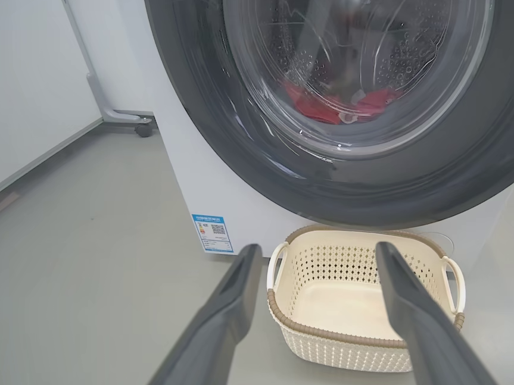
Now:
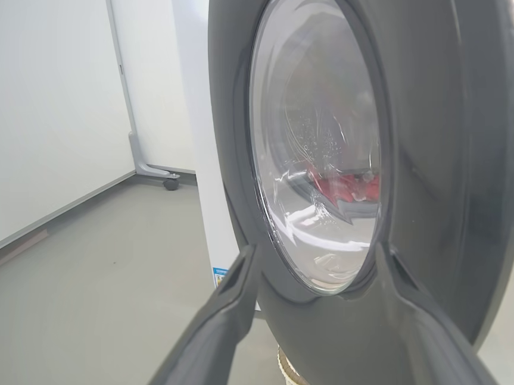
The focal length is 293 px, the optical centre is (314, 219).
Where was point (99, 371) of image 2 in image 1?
[87, 329]
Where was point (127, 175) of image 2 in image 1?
[93, 124]
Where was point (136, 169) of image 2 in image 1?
[103, 116]
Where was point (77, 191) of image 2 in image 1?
[39, 145]
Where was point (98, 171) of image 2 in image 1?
[59, 121]
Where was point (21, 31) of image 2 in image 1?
out of view
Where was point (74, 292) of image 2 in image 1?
[52, 253]
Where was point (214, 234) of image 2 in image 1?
[186, 177]
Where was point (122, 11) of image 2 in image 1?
out of view
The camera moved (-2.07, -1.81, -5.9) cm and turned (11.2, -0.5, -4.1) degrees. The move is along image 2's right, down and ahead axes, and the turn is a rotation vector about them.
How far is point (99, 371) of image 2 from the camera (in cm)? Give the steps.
In image 1: (87, 329)
Lens distortion: too large to triangulate
Depth by eye ≈ 53.7 cm
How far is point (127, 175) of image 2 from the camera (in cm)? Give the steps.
In image 1: (93, 124)
Lens distortion: too large to triangulate
Depth by eye ≈ 116.9 cm
